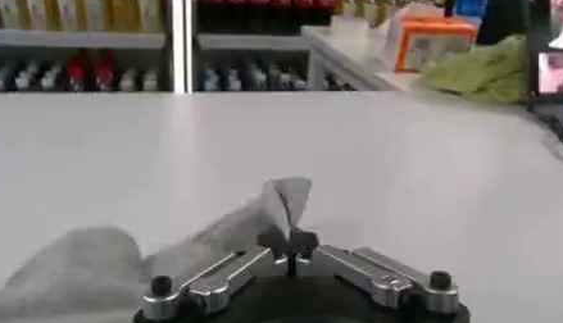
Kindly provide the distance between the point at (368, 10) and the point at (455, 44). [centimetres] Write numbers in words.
sixty-four centimetres
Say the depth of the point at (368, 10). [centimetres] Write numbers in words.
one hundred thirty-six centimetres
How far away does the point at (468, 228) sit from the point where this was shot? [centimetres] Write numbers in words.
thirty-four centimetres
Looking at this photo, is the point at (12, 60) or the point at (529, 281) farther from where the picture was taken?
the point at (12, 60)
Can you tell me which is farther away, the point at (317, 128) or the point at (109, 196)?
the point at (317, 128)
